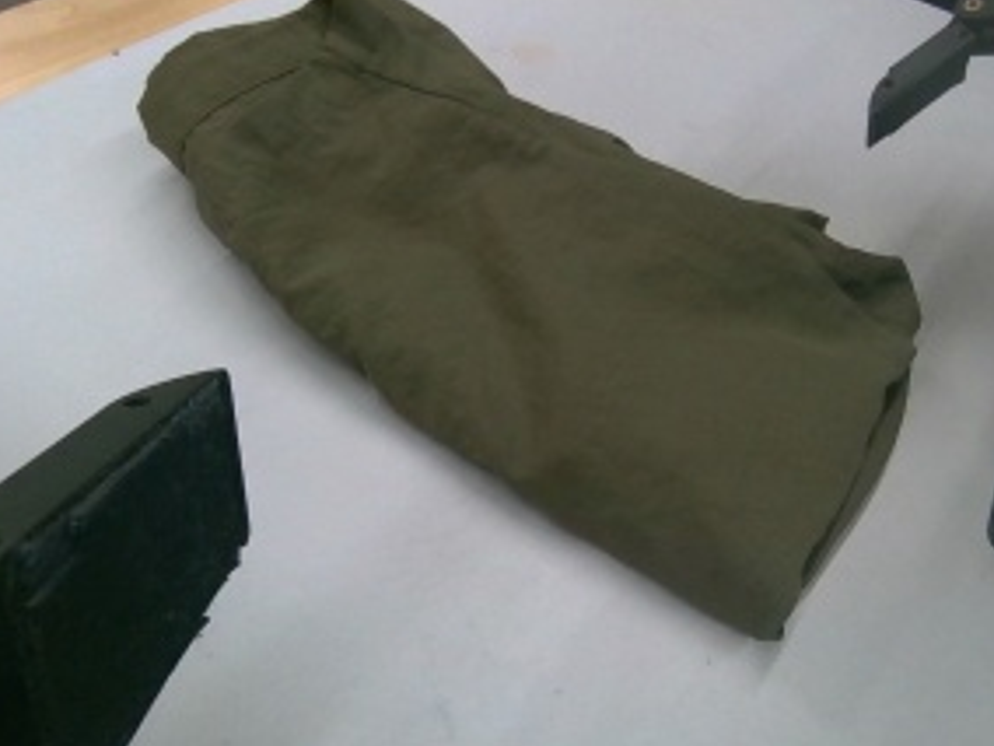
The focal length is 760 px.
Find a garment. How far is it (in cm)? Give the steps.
Pixel: (547, 295)
Edge pixels: (169, 56), (874, 479)
Size in the image = √((874 − 169)² + (479 − 56)²) = 822 px
Physical size ≈ 29.5 cm
Distance = focal length × physical size ÷ size in the image = 760 × 29.5 ÷ 822 = 27.3 cm
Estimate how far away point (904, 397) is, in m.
0.28
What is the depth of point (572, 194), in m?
0.29
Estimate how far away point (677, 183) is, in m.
0.29
